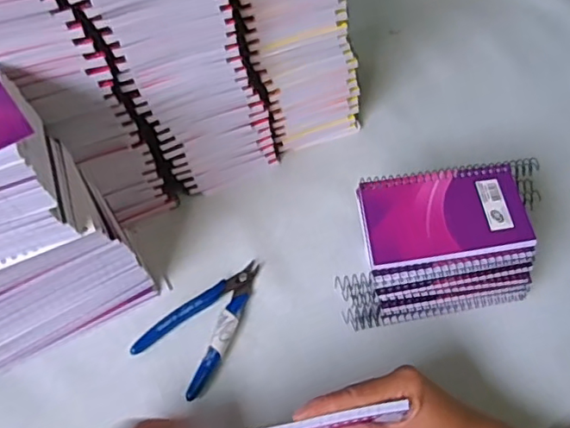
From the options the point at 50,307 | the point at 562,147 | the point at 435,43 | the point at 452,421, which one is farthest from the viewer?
the point at 435,43

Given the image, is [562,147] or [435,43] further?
[435,43]

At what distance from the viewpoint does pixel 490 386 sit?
1.357 feet

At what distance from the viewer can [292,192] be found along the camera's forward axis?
0.56m

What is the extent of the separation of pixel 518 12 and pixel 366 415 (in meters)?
0.55

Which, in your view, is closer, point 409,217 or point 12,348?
point 409,217

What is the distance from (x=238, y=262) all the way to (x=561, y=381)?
0.991 ft

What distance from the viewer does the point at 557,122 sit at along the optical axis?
551 millimetres

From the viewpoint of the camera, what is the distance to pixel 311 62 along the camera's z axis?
1.704 ft

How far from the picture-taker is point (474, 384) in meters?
0.42

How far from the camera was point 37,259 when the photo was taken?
0.43 meters

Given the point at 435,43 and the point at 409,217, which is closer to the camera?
the point at 409,217

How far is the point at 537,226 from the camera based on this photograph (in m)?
0.48

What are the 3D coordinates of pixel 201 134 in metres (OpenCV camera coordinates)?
(-0.067, -0.069, 0.518)

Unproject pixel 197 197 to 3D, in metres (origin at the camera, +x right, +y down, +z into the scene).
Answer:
(-0.078, -0.015, 0.569)

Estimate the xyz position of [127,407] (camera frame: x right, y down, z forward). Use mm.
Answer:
(-117, 153, 460)

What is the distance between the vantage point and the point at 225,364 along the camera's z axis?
1.512 ft

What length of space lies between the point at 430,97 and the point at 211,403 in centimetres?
39.4

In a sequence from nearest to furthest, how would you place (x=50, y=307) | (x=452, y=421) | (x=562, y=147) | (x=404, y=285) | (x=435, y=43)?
(x=452, y=421) < (x=404, y=285) < (x=50, y=307) < (x=562, y=147) < (x=435, y=43)

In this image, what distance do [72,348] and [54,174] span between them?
162mm

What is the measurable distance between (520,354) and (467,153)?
0.22 m

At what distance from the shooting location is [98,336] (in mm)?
498

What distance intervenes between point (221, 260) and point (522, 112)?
35.5 centimetres
